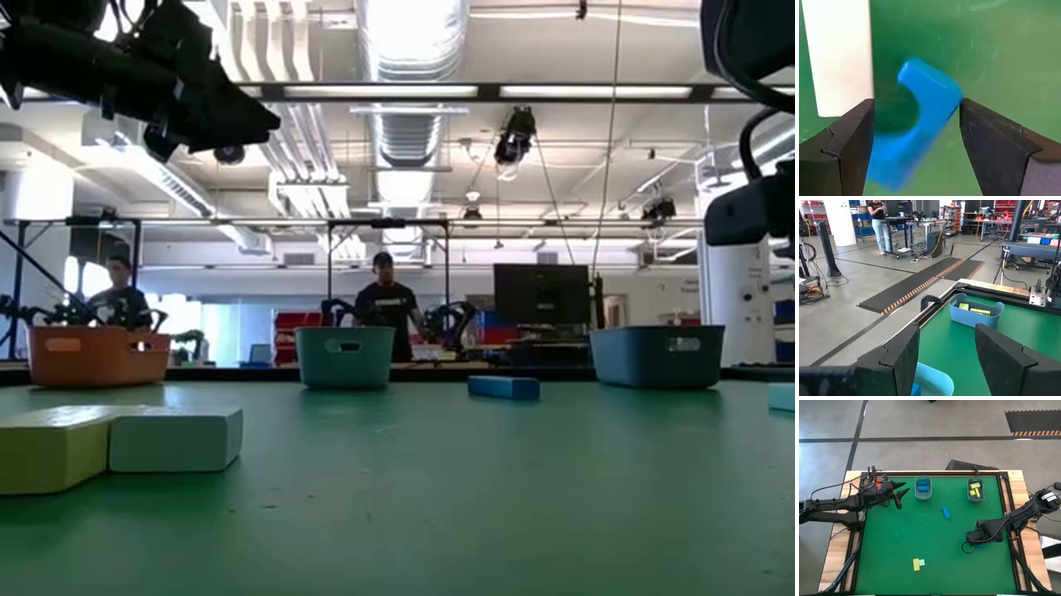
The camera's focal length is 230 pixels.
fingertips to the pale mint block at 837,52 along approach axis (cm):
1
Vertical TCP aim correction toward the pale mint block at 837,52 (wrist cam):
up
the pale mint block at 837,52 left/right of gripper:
left
